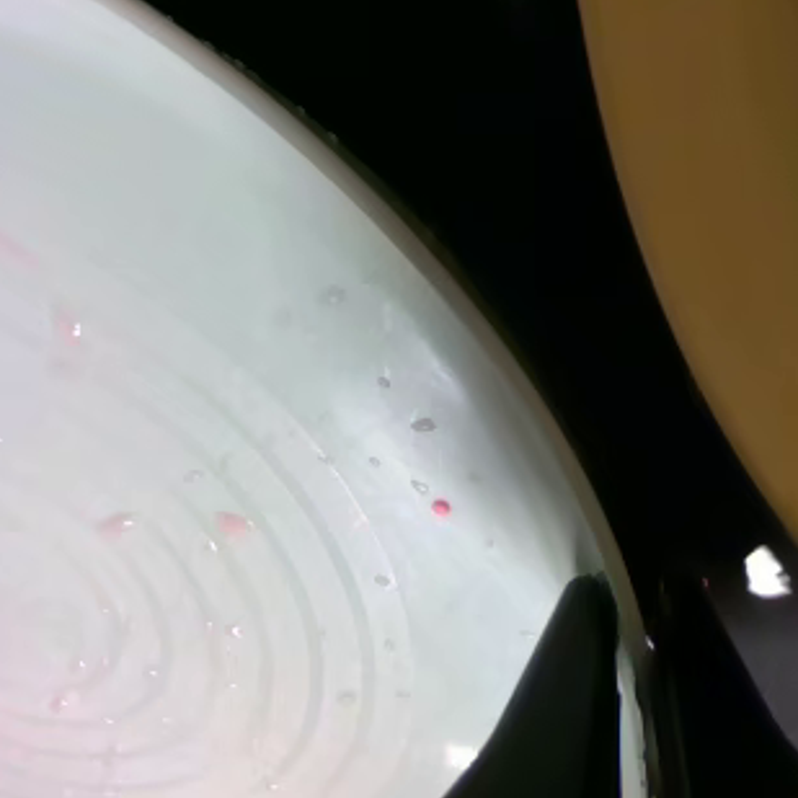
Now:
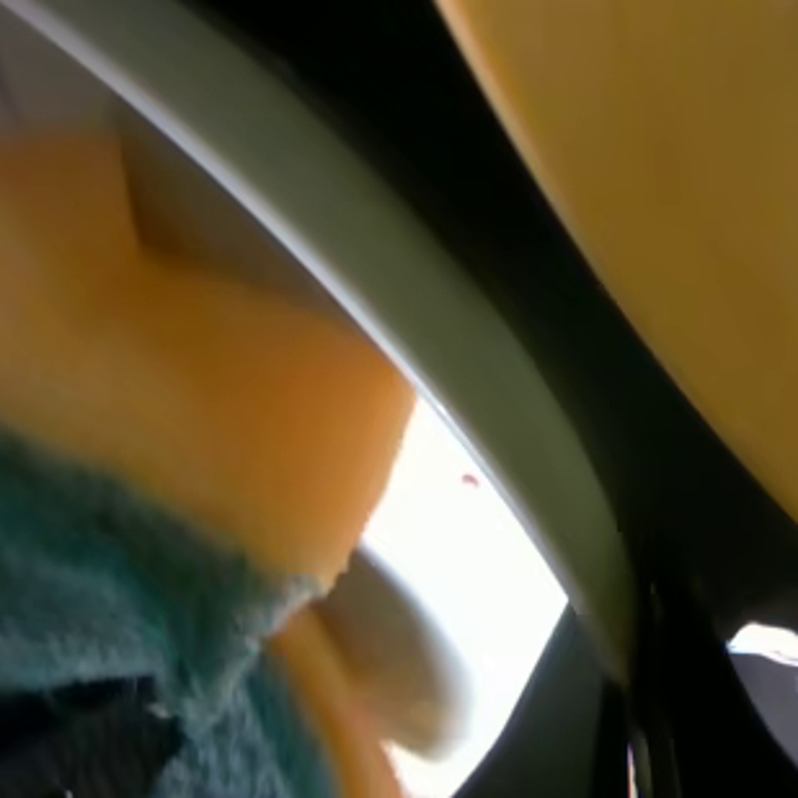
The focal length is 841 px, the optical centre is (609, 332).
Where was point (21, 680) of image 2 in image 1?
moved
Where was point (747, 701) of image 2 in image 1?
on the gripper
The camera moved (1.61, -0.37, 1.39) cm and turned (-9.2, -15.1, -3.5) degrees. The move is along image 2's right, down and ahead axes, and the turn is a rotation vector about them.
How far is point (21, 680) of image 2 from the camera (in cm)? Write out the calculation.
Match in image 1: it moved, so can't triangulate
Depth by eye ≈ 8.7 cm
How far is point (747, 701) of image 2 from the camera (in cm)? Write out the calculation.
Match in image 1: it moves with the camera, so can't triangulate
Depth by eye ≈ 6.5 cm
